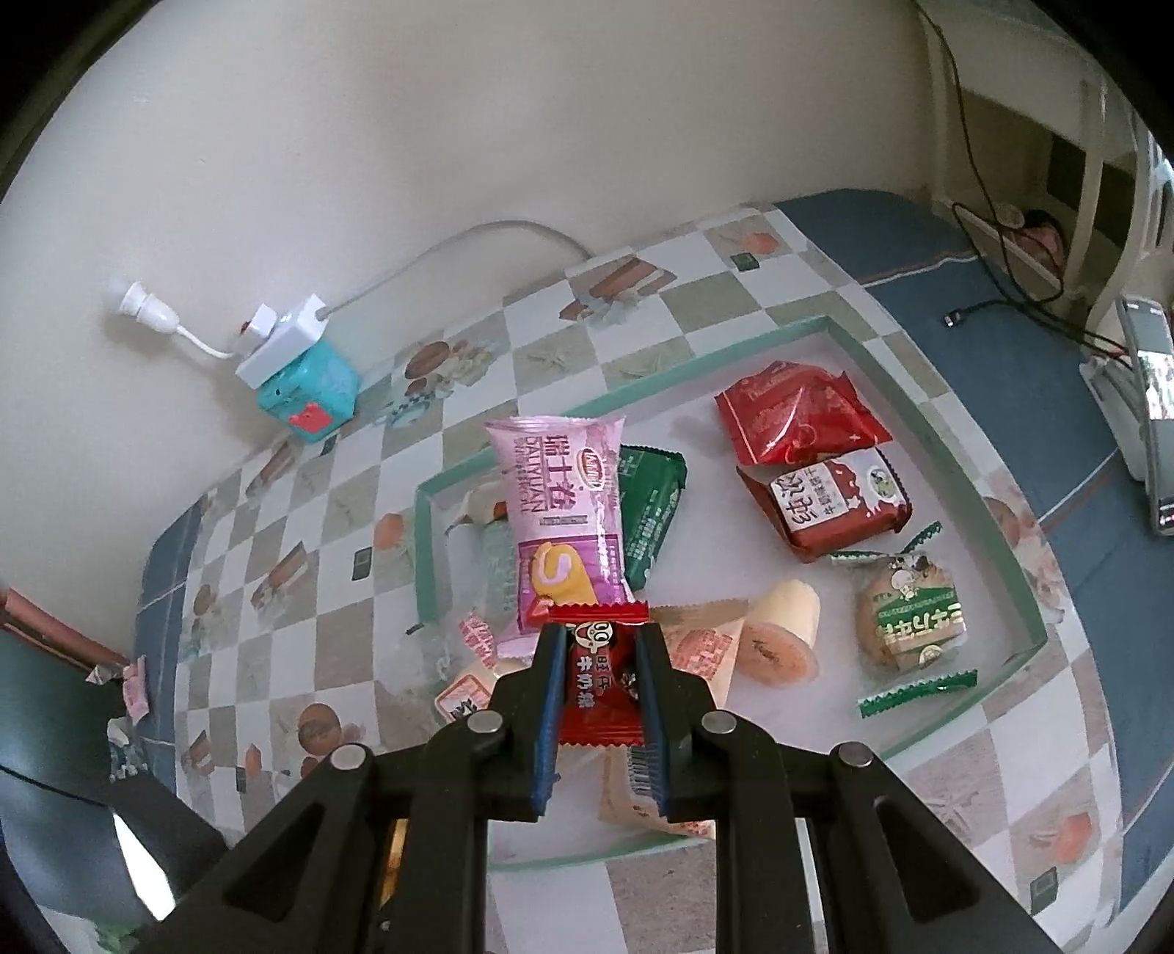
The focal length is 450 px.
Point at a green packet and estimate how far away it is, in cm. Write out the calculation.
Location: (649, 505)
Opposite edges: (652, 448), (652, 566)
Span in the image = 566 - 448 = 118 px
True span ≈ 6.2 cm
Depth = focal length · true span / span in the image = 450 · 6.2 / 118 = 23.6 cm
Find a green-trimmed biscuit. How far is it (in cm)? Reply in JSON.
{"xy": [909, 616], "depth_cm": 16.0}
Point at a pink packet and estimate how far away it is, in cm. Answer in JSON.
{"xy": [565, 514], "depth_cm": 18.2}
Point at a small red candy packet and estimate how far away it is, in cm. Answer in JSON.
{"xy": [598, 682], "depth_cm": 10.7}
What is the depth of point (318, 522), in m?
0.348
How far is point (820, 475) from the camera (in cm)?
19.8
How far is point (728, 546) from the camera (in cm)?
22.4
